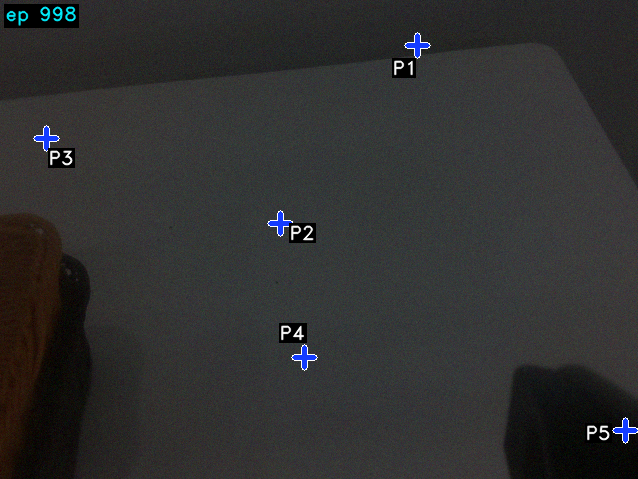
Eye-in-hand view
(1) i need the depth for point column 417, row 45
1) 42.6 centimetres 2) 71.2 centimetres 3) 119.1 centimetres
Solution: 2
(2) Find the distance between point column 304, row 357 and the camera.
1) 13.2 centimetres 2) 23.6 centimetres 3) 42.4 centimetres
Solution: 3
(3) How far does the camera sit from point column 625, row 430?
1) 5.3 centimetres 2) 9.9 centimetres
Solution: 2
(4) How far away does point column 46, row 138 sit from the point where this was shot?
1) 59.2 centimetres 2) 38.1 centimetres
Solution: 1
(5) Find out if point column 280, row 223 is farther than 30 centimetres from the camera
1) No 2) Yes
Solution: 2
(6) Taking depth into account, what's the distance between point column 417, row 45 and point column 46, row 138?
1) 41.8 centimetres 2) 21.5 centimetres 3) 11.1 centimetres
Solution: 1
